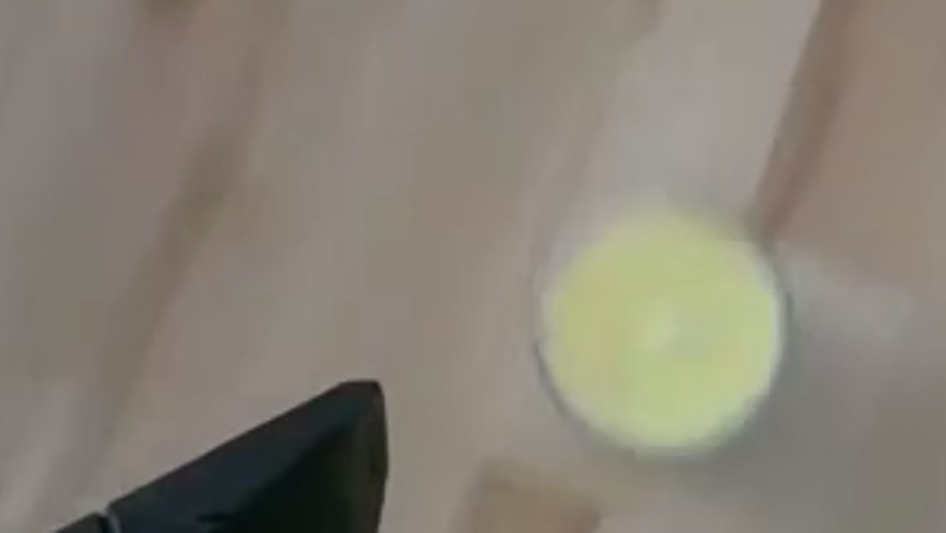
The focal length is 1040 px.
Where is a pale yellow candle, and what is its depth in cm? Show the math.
Position in the image: (662, 338)
Endpoints: (540, 332), (784, 332)
Span in the image = 784 − 540 = 244 px
Real span ≈ 4.9 cm
Depth = focal length × real span / span in the image = 1040 × 4.9 / 244 = 20.9 cm
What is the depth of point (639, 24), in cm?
25.7
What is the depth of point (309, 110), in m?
0.256
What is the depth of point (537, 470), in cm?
24.2
